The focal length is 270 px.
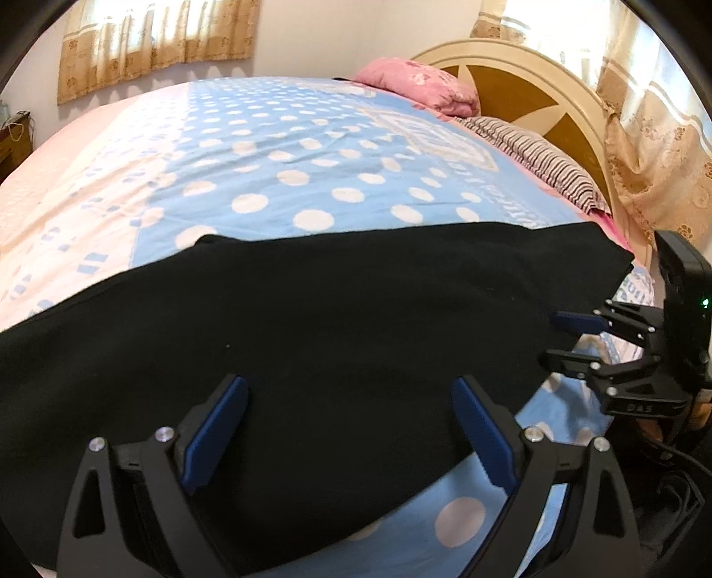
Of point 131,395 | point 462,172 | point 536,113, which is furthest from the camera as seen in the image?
point 536,113

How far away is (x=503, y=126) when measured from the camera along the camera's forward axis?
72.7 centimetres

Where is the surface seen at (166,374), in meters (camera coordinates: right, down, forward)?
(-0.081, 0.032, 0.099)

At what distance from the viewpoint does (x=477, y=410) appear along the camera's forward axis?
0.085 m

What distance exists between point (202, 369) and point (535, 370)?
209 millimetres

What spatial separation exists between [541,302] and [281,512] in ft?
0.815

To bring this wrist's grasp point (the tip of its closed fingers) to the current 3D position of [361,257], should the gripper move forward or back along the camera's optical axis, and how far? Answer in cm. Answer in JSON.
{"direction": "forward", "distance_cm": 4.1}

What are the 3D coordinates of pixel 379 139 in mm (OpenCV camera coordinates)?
(52, -267, 384)

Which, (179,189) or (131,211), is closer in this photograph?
(131,211)

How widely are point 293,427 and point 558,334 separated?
22.4cm

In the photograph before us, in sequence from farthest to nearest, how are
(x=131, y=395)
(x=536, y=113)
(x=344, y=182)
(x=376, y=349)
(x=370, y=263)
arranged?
(x=536, y=113), (x=344, y=182), (x=370, y=263), (x=376, y=349), (x=131, y=395)

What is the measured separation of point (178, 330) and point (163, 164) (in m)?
0.247

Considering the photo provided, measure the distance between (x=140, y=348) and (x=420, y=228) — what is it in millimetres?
210

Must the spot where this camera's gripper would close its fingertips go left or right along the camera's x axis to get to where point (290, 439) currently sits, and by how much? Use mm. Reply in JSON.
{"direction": "left", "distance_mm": 23}

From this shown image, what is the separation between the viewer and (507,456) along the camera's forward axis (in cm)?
6.0

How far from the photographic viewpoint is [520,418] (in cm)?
14.2

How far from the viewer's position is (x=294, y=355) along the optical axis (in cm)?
12.3

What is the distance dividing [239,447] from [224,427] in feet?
0.058

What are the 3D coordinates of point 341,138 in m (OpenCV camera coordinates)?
(-0.009, -0.246, 0.353)

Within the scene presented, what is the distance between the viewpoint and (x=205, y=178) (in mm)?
219

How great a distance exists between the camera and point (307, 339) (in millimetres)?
130

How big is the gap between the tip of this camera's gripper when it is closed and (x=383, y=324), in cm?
3.4

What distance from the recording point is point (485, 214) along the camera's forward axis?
0.939 ft

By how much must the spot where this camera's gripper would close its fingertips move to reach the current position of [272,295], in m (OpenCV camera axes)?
(-0.038, -0.039, 0.006)

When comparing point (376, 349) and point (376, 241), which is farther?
point (376, 241)

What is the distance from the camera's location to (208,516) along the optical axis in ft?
0.243

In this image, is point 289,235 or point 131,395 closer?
point 131,395
